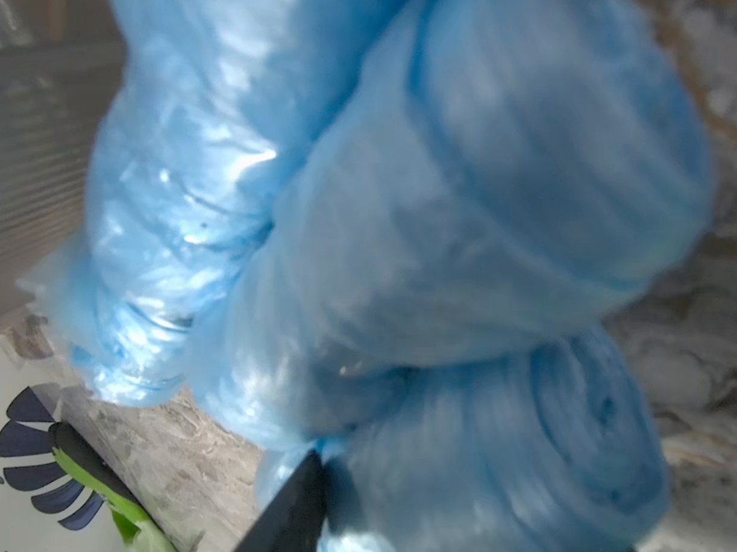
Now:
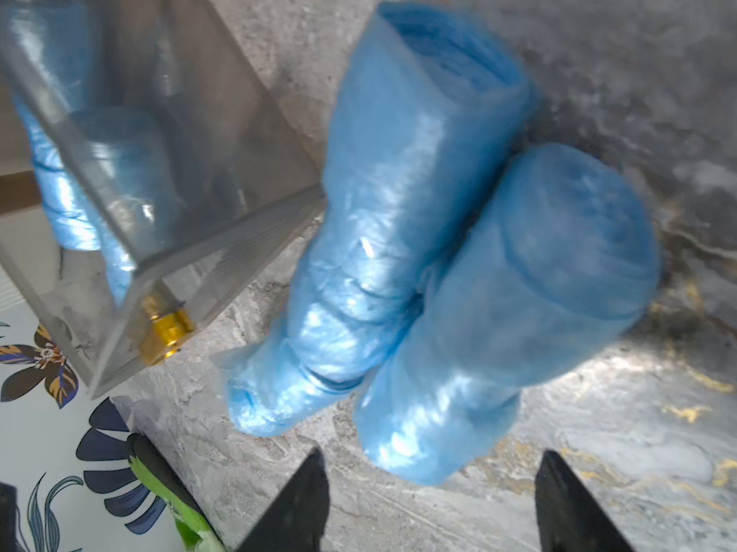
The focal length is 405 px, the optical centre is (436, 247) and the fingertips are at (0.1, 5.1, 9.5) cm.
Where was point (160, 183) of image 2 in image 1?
out of view
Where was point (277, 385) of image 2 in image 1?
[97, 328]
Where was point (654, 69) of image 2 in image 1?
out of view
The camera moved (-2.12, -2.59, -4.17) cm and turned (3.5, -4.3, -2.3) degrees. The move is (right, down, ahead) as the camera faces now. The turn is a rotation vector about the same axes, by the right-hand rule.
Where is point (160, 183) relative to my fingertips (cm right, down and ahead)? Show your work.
In image 1: out of view, so can't triangulate
Depth by eye ≈ 10.2 cm
Right of the camera = (x - centre x) × depth / focal length = (160 - 436) × 10.2 / 405 = -7.0 cm
Down from the camera = (y - centre y) × depth / focal length = (183 - 247) × 10.2 / 405 = -1.6 cm
Offset = (right, down, depth) - fingertips = (-7.0, -1.6, 10.2) - (0.1, 5.1, 9.5) = (-7.1, -6.7, 0.7) cm
Between the fingers? no
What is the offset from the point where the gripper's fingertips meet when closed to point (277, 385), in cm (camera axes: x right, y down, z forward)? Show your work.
In image 1: (97, 328)
Lens distortion: small
Without the rotation = (97, 328) rotated by (-3.5, 4.3, 2.3) degrees = (139, 336)
Shift in x = 139 - 277 = -138 px
Pixels from centre = 139 - 436 = -297 px
Depth = (focal length × move right - pixels from centre × move ahead) / shift = (405 × (-2.12) - (-297) × (-4.17)) / (-138) = (-858.6 - 1238.49) / (-138) = -2097.09 / (-138) = 15.2 cm
Right of the camera ≈ -5.9 cm
Down from the camera ≈ 4.9 cm
Offset = (right, down, depth) - fingertips = (-5.9, 4.9, 15.2) - (0.1, 5.1, 9.5) = (-6.0, -0.2, 5.7) cm
Between the fingers? no
